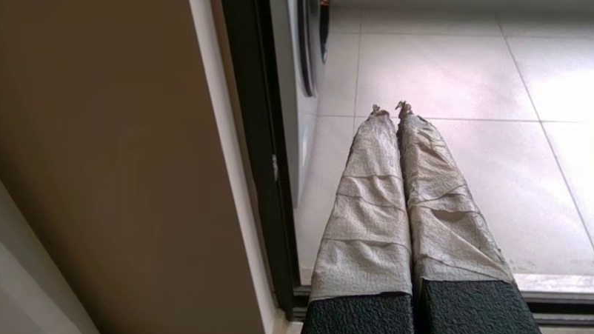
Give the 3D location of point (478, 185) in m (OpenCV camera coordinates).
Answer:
(0.481, 0.049, 1.220)

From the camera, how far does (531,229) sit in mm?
1110

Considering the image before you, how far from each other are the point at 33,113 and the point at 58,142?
40 millimetres

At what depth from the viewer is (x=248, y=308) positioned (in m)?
0.78

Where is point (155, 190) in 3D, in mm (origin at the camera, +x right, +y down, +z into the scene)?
(-160, 27, 575)

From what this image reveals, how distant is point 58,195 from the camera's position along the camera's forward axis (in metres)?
0.57

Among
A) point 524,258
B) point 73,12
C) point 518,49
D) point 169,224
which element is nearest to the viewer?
point 73,12

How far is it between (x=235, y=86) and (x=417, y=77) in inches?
43.79

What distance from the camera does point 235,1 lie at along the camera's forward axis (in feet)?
1.61

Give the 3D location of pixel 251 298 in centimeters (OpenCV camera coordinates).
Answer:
(-6.7, 20.2, 75.9)

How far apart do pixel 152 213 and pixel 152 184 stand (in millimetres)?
52

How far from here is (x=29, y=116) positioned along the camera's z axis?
1.611 feet

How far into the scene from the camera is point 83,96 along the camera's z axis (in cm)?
47.6

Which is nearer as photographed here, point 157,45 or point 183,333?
point 157,45

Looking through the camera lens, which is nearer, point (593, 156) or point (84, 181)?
point (84, 181)

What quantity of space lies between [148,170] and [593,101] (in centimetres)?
140.3

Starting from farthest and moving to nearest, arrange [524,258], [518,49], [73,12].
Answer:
[518,49] > [524,258] > [73,12]

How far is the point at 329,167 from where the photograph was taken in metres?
1.34

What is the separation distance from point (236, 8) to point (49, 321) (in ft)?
1.33

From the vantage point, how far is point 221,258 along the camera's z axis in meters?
0.68

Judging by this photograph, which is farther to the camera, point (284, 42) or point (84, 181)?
point (284, 42)

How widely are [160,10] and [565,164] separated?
119.7 centimetres

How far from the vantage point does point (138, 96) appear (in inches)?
18.86
